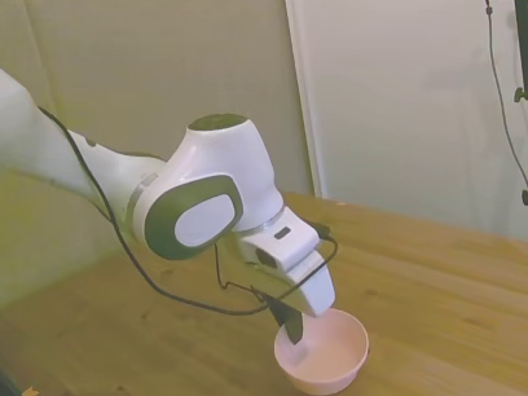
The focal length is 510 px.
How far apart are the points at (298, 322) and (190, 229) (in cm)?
26.3
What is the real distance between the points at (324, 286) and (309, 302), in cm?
2.5
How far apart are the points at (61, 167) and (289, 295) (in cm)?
30.3
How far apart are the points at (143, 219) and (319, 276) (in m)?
0.214
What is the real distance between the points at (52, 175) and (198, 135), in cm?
15.9
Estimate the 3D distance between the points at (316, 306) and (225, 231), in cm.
14.6
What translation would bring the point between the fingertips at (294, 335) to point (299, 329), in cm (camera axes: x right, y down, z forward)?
0.8, -1.3, -0.9
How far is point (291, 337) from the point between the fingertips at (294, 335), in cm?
1.9
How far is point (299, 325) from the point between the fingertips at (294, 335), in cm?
2.4
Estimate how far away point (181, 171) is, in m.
0.544
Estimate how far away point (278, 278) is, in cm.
63.5
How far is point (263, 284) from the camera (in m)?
0.673
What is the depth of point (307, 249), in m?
0.599
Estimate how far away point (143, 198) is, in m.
0.533
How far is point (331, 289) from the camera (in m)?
0.621
